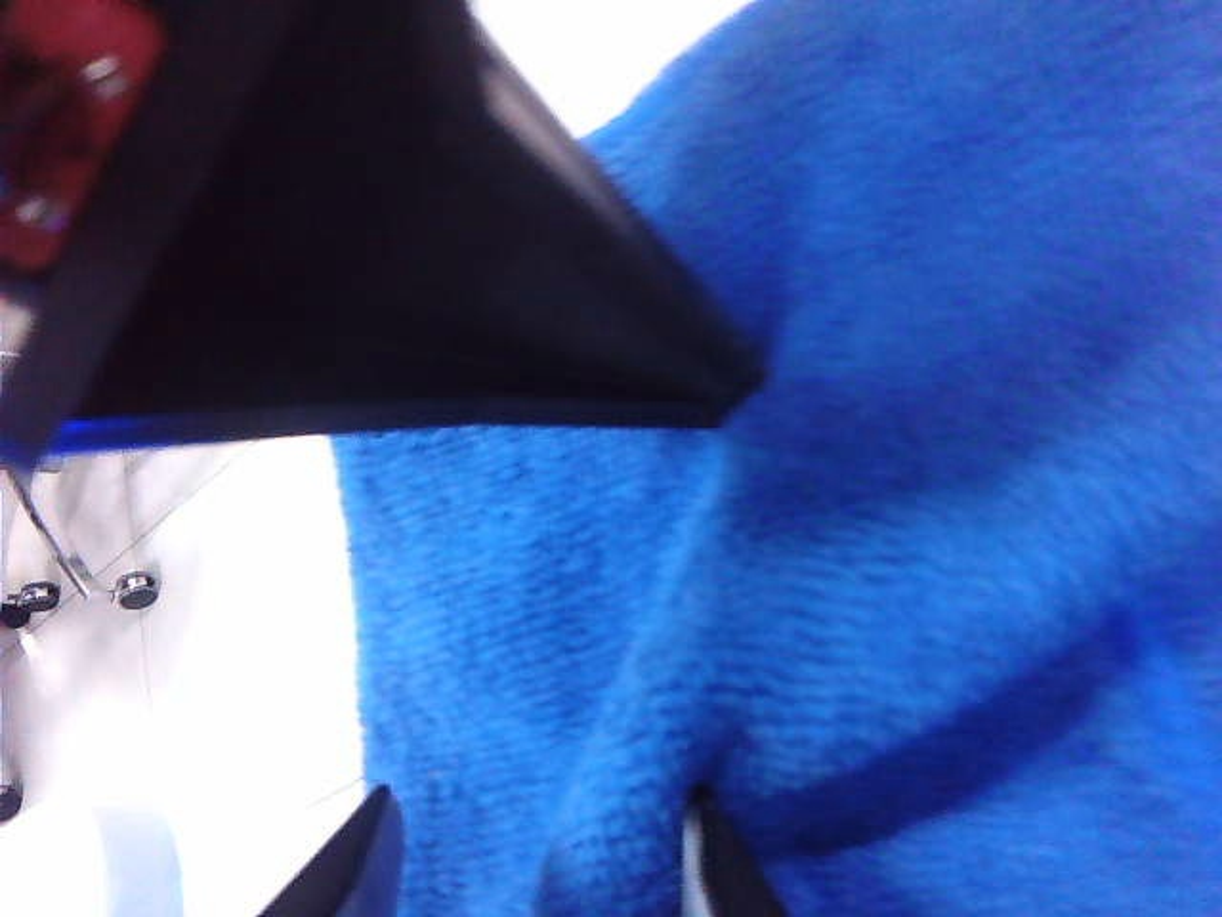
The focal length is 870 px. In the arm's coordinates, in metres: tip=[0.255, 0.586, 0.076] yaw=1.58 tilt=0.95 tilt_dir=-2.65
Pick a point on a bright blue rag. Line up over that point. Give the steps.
Bright blue rag: at (902, 610)
Going straight down, the gripper lands at: (589, 787)
Gap right in the picture ≈ 0.034 m
Gap up in the picture ≈ 0.021 m
Picture right, in the arm's axes = (cos(yaw), sin(yaw)) = (cos(1.58), sin(1.58)) = (-0.009, 1.000)
Picture up, in the arm's axes = (-sin(yaw), cos(yaw)) = (-1.000, -0.009)
Move = gap right * picture right + gap up * picture up = 0.034 * (-0.009, 1.000) + 0.021 * (-1.000, -0.009) = (-0.021, 0.034) m
New position = tip + move = (0.255, 0.586) + (-0.021, 0.034) = (0.234, 0.620) m
Length of the move = sqrt((-0.021)^2 + 0.034^2) = 0.040 m
Lined up before the move (within 0.02 m)? 0.040 >= 0.02, so no
